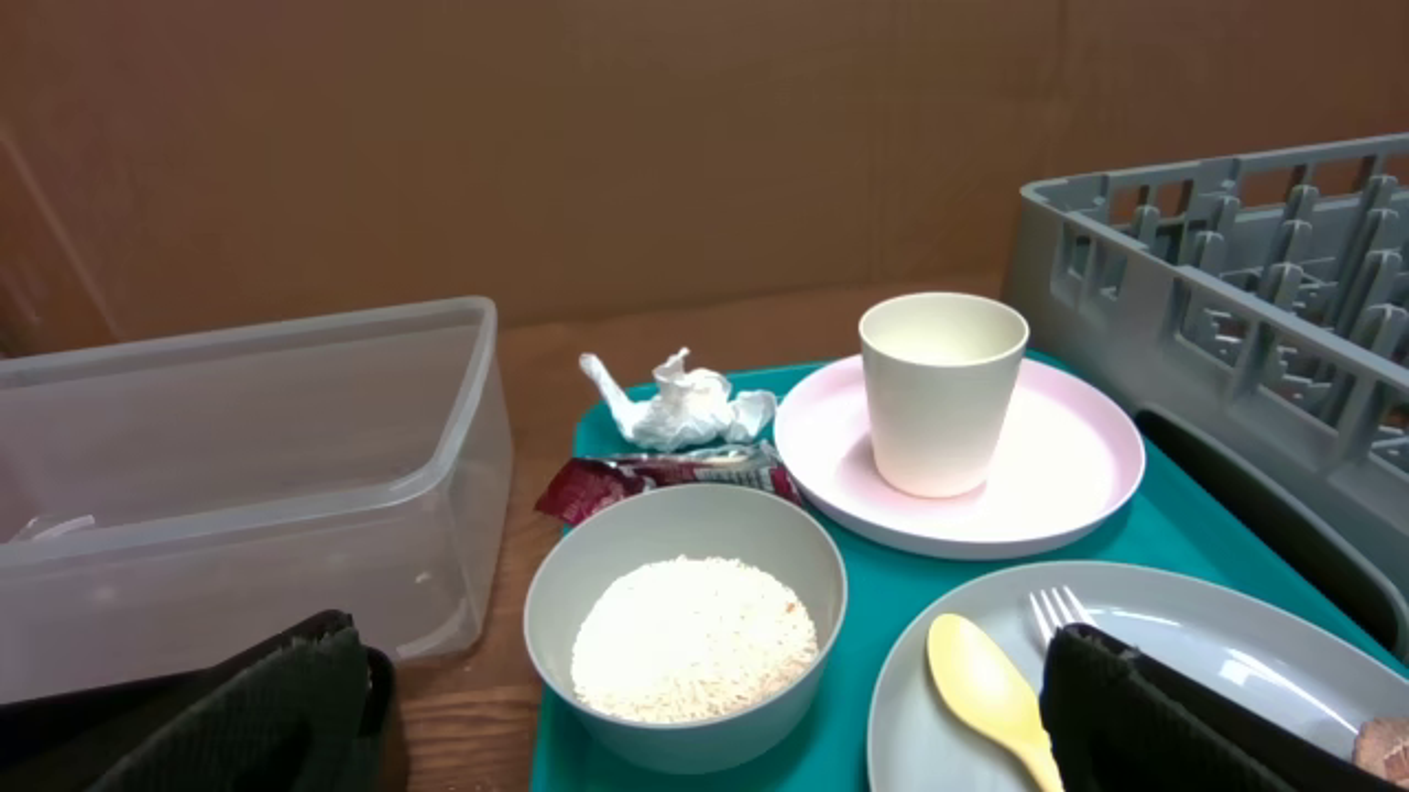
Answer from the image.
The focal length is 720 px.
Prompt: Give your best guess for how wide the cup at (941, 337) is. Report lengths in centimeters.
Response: Approximately 6.3 cm

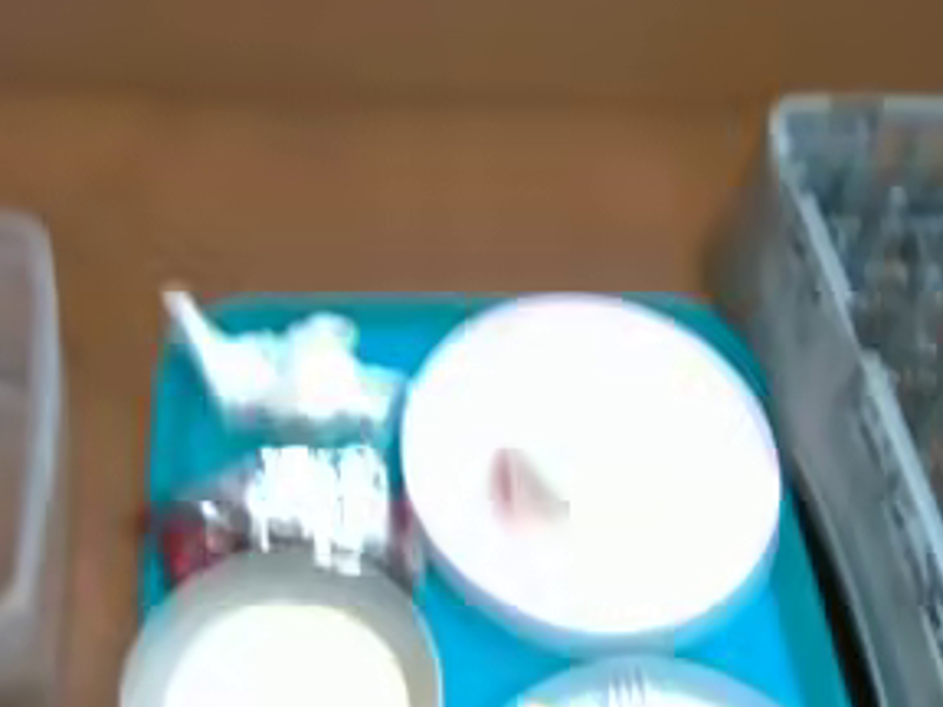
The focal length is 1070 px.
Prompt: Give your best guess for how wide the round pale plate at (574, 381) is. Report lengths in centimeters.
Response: Approximately 18.4 cm

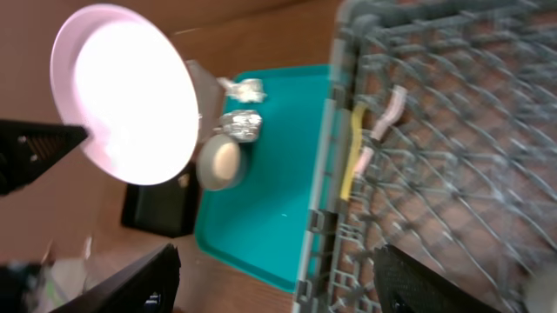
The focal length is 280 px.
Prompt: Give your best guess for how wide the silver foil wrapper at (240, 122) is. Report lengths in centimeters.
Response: Approximately 8.7 cm

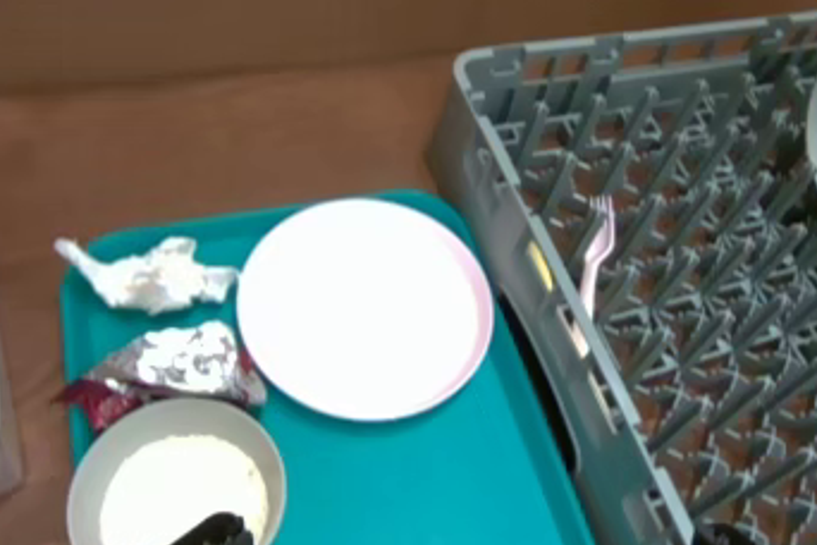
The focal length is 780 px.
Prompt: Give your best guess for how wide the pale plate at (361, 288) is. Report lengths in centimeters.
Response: Approximately 18.7 cm

